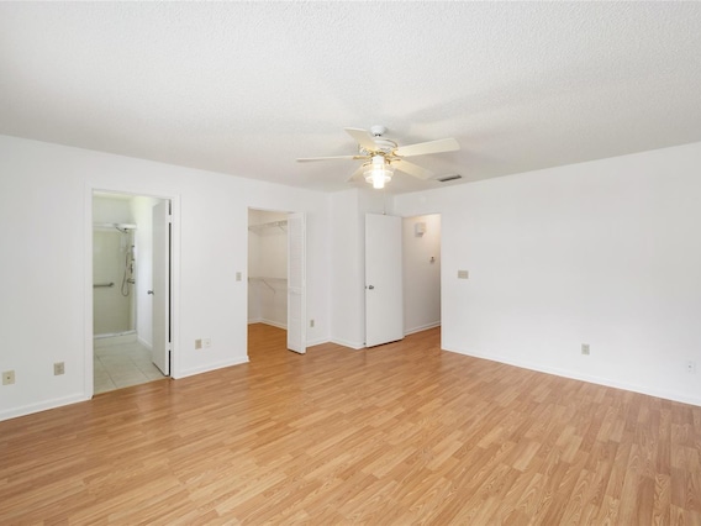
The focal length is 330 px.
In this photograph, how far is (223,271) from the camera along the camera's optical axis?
14.0 ft

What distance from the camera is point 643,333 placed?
3.24 m

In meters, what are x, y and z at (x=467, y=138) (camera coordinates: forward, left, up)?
(2.86, -1.01, 1.07)

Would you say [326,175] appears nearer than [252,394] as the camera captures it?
No

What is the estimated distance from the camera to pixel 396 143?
2640 mm

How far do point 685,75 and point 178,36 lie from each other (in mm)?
2721

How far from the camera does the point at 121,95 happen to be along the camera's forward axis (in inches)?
86.3

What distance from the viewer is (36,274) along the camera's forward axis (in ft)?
10.2

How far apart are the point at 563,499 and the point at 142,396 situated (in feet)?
11.8

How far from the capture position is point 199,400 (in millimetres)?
3274

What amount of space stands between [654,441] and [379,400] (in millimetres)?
2136

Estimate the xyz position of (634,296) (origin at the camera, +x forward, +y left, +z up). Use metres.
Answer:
(3.29, -2.89, -0.34)

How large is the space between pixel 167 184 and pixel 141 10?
2.64 m

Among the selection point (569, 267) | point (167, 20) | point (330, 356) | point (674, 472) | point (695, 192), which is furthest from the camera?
point (330, 356)

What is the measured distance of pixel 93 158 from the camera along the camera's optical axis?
11.1 feet

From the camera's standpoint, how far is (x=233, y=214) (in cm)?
433

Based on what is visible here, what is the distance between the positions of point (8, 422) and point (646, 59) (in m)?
5.12

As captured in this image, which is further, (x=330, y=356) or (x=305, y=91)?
(x=330, y=356)

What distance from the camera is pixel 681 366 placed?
3035 mm

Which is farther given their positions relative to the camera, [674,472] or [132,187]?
[132,187]

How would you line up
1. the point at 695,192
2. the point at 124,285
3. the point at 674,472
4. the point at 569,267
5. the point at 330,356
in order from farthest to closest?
the point at 124,285 → the point at 330,356 → the point at 569,267 → the point at 695,192 → the point at 674,472

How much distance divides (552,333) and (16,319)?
5.35 meters

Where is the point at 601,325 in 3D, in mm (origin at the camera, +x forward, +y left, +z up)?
(3499, -2706, -670)
